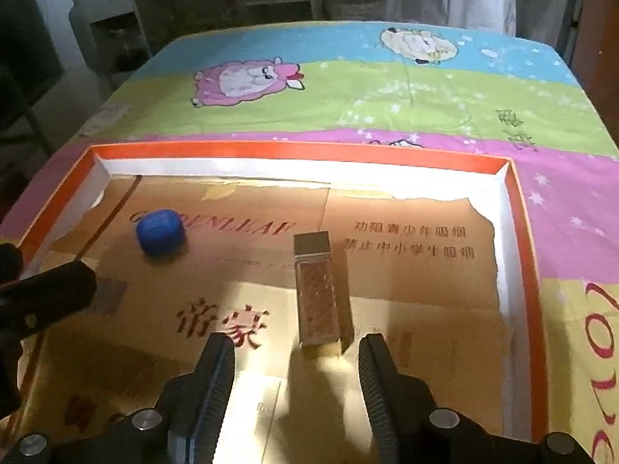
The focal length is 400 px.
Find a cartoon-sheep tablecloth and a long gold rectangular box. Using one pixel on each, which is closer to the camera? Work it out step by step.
Cartoon-sheep tablecloth: at (371, 91), depth ≈ 32.9 cm
Long gold rectangular box: at (321, 293), depth ≈ 17.6 cm
Depths: 17.6 < 32.9
Closer to the camera: long gold rectangular box
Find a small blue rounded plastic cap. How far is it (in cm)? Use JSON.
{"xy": [160, 235], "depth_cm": 22.3}
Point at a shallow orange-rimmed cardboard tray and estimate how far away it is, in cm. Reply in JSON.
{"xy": [516, 251], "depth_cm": 18.2}
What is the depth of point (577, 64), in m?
0.788
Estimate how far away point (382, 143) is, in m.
0.278
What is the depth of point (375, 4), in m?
1.530
